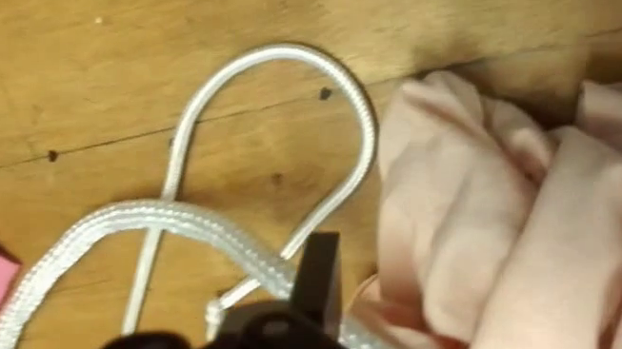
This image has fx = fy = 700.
[INFO] the point at (x=611, y=53) vs the point at (x=573, y=334) closest: The point at (x=573, y=334)
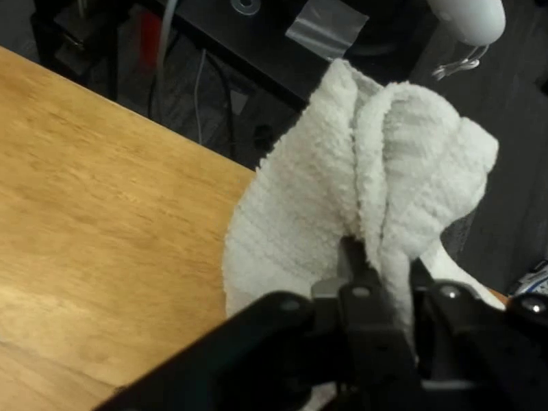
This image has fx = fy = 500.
[INFO] the towel near (x=291, y=213) vs the point at (x=351, y=338) closest: The point at (x=351, y=338)
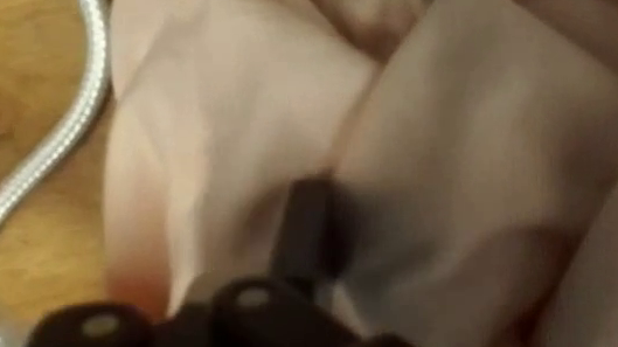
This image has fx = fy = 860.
[INFO] the point at (x=44, y=270) vs the crumpled pale-pink cloth near (x=492, y=137) closest: The crumpled pale-pink cloth near (x=492, y=137)
